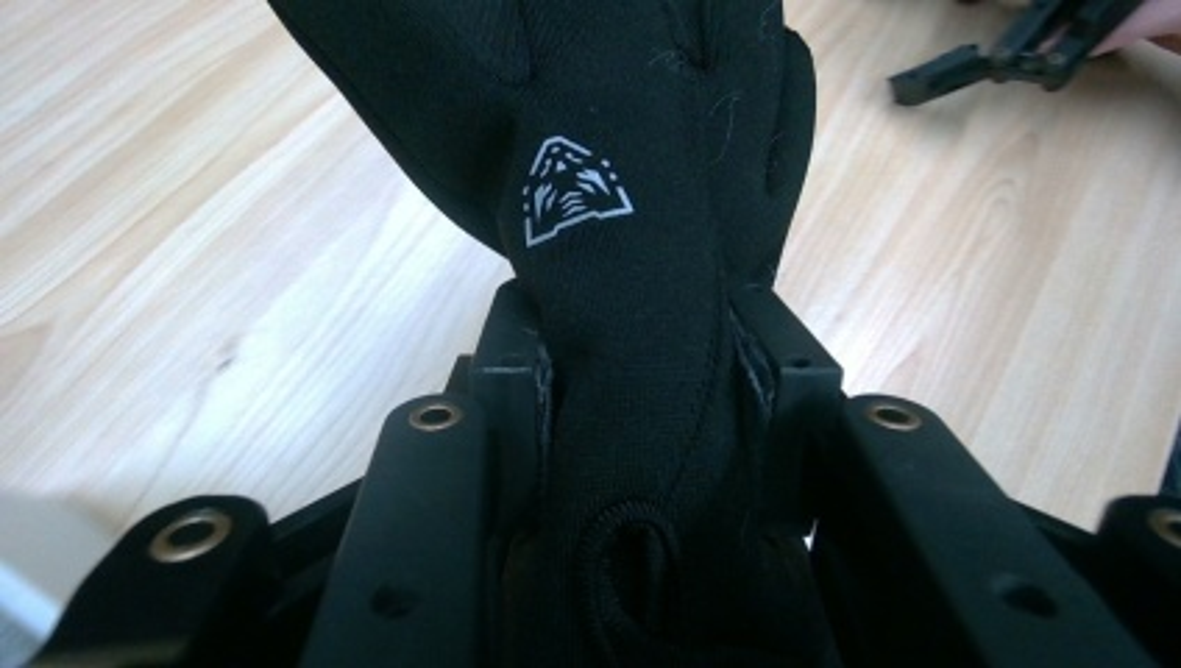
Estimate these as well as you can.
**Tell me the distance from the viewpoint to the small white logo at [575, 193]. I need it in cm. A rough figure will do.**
Approximately 9 cm.

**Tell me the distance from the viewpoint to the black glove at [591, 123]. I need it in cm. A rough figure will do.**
Approximately 9 cm.

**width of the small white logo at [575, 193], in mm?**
Best guess: 14 mm.

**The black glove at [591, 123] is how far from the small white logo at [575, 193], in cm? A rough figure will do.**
1 cm

